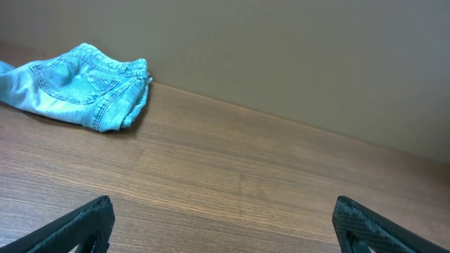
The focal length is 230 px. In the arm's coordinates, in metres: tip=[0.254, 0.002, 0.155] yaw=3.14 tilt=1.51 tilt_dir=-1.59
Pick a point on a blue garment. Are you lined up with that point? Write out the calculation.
Blue garment: pixel (83, 88)
Going straight down, the gripper lands: below the picture
Offset right in the picture ≈ -0.233 m
Offset up in the picture ≈ 0.338 m
Picture right, in the arm's axes = (cos(yaw), sin(yaw)) = (cos(3.14), sin(3.14)) = (-1.000, 0.002)
Picture up, in the arm's axes = (-sin(yaw), cos(yaw)) = (-0.002, -1.000)
Move = offset right · picture right + offset up · picture up = -0.233 · (-1.000, 0.002) + 0.338 · (-0.002, -1.000) = (0.232, -0.338) m
Target = tip + move = (0.254, 0.002) + (0.232, -0.338) = (0.486, -0.336) m
Distance to move = √(0.232² + (-0.338)²) = 0.410 m
Lined up (within 0.02 m)? 0.410 ≥ 0.02, so no
